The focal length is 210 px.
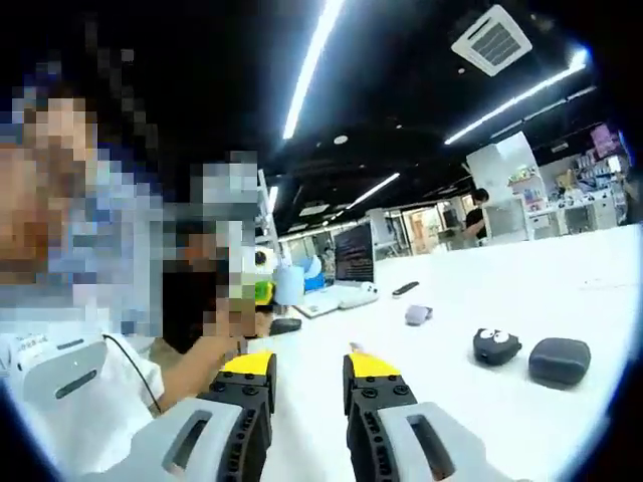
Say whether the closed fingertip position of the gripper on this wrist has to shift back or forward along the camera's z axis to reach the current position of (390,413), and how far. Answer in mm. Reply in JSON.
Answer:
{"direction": "back", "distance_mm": 77}

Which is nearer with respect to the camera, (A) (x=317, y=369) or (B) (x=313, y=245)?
(A) (x=317, y=369)

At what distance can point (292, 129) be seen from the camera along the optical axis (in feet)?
7.709

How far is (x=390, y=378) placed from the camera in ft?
0.243

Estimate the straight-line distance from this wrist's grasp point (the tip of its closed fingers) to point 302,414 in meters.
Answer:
0.163

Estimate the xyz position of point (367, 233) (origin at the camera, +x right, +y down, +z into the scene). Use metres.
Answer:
(0.194, -0.075, 0.738)

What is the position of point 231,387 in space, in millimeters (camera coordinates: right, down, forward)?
(-32, 53, 68)

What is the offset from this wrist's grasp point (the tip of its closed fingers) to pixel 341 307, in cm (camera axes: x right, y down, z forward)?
(7.7, 11.1, 51.7)

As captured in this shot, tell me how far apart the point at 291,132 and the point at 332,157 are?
1.256 meters

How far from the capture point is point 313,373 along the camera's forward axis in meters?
0.309

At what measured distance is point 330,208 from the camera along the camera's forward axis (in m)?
5.754

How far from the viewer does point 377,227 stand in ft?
18.492

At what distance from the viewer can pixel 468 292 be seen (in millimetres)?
416

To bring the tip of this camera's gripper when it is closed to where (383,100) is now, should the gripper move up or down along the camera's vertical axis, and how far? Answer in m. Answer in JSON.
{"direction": "up", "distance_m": 2.108}

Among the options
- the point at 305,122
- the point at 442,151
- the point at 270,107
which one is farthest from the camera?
the point at 442,151

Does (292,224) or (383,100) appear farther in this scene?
(292,224)

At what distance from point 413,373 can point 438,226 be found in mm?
5974

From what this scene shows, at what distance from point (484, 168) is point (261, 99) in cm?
485.9

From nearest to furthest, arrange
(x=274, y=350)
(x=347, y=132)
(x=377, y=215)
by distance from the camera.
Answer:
(x=274, y=350) → (x=347, y=132) → (x=377, y=215)

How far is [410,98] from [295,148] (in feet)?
6.307

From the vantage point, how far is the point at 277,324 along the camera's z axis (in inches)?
22.34

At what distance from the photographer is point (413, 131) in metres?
2.879

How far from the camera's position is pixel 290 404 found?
0.763 feet

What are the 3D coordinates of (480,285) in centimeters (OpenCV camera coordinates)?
(43.7, 8.1, 42.1)

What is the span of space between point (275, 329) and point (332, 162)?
3682 millimetres

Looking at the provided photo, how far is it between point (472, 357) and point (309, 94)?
2.714m

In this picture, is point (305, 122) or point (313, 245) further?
point (313, 245)
